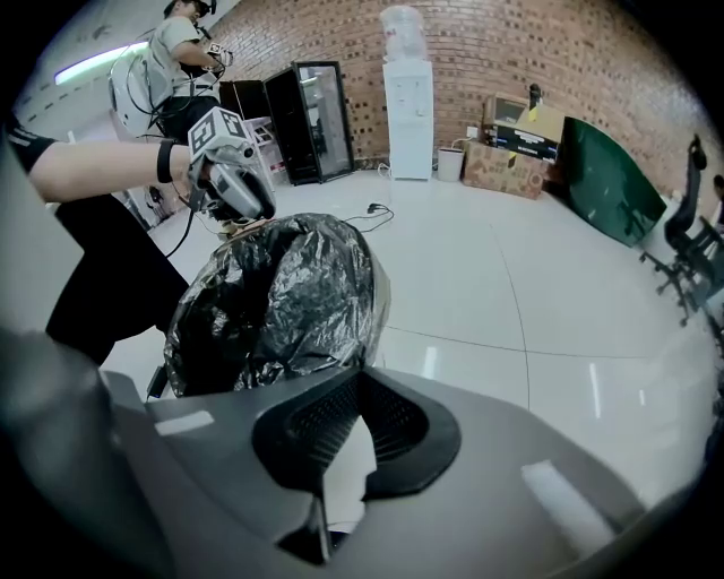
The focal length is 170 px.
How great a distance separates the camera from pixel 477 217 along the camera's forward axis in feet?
2.484

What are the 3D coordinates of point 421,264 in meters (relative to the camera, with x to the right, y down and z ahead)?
(0.206, -0.067, 0.581)

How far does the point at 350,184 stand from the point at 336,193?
0.666 feet

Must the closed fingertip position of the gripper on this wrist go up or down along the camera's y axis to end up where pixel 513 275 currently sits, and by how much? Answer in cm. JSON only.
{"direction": "up", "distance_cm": 8.1}

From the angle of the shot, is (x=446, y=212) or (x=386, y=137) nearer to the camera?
(x=446, y=212)

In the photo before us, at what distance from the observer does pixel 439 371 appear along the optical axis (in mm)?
347

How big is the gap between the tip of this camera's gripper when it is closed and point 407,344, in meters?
0.333

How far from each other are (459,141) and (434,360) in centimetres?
174.7

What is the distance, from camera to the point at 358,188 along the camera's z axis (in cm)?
118.8

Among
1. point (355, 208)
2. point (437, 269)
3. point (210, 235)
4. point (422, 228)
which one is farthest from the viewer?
point (210, 235)

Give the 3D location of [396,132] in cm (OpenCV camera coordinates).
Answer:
(23.8, -106.7, 96.4)

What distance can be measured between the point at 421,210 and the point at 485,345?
72.5cm

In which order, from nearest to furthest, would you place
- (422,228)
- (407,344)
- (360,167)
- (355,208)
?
(407,344), (422,228), (355,208), (360,167)

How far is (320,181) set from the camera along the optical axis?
1.417 meters

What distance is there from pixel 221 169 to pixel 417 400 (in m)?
0.331

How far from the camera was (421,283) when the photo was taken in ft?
1.718

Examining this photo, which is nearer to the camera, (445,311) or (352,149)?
(445,311)

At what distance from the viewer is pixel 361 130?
1.310 m

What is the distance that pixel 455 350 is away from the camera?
14.70 inches

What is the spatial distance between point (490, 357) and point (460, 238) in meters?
0.501

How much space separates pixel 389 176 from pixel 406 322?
1334 mm

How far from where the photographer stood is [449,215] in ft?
2.585

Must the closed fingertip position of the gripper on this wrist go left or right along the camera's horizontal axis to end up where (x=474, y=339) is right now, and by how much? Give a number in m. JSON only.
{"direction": "right", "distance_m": 0.294}

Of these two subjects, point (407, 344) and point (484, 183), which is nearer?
point (407, 344)

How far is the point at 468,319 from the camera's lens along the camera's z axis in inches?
16.52

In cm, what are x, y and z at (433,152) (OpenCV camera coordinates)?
(64.5, -119.4, 125.9)

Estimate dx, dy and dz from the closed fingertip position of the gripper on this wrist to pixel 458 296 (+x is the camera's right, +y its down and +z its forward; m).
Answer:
(0.295, -0.012, 0.366)
